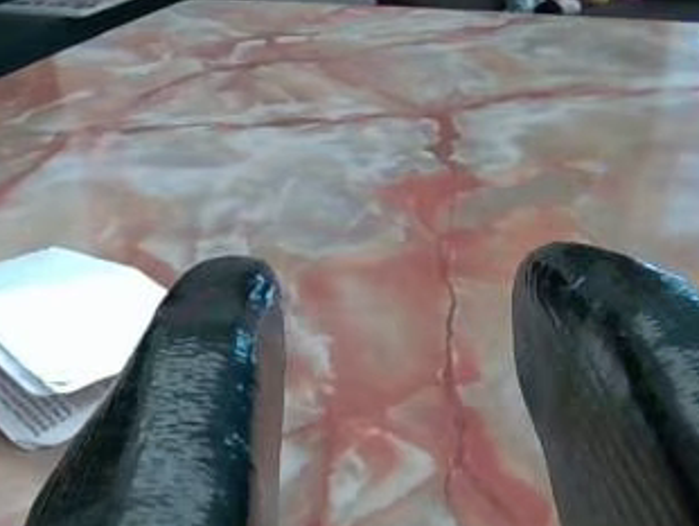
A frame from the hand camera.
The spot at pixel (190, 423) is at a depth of 6.3 cm.
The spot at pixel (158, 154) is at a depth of 51.8 cm.
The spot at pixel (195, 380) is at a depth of 6.7 cm.
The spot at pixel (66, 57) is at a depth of 72.0 cm.
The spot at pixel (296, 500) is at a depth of 25.9 cm.
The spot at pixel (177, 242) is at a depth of 41.5 cm.
